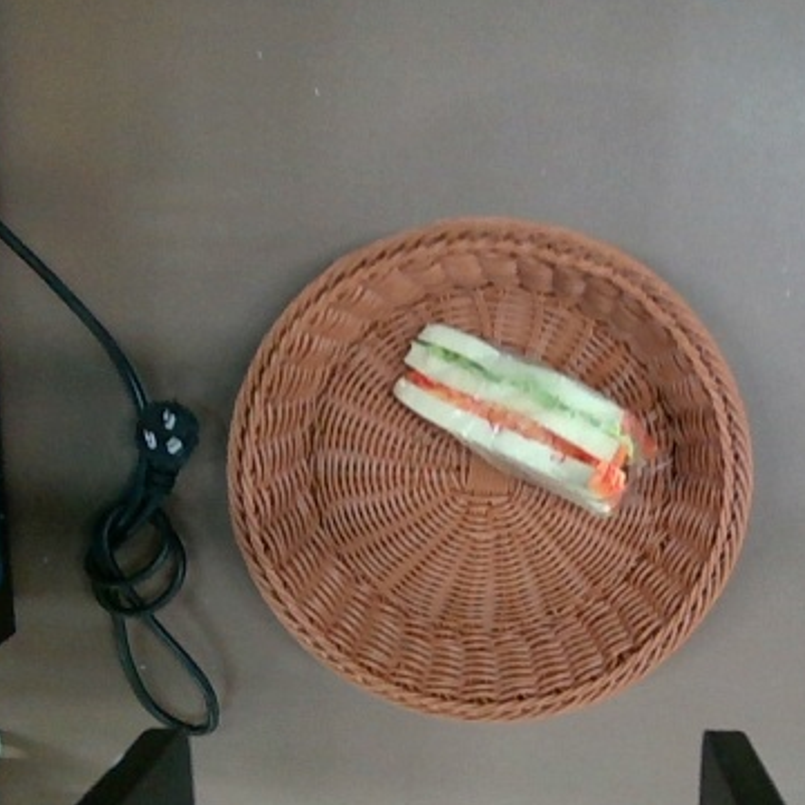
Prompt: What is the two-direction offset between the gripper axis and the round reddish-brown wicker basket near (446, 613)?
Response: left: 3.2 centimeters and down: 10.5 centimeters

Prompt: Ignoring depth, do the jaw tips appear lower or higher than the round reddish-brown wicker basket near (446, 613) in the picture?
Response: lower

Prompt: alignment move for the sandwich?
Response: right: 1.6 centimeters and up: 3.1 centimeters

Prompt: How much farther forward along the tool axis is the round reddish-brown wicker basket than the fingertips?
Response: 37.5 centimeters

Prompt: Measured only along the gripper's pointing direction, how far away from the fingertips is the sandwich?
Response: 27.7 centimeters

